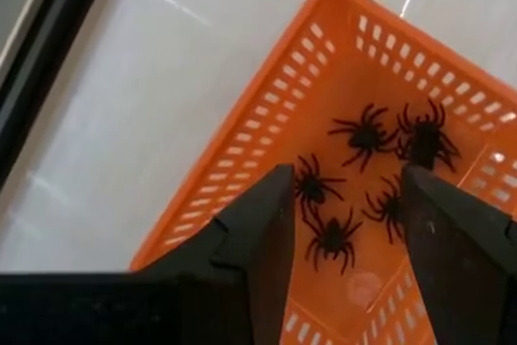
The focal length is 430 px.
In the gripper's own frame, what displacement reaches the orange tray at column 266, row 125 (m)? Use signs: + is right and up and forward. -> (-0.031, -0.021, 0.093)
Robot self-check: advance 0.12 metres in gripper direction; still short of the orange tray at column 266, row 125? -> No.
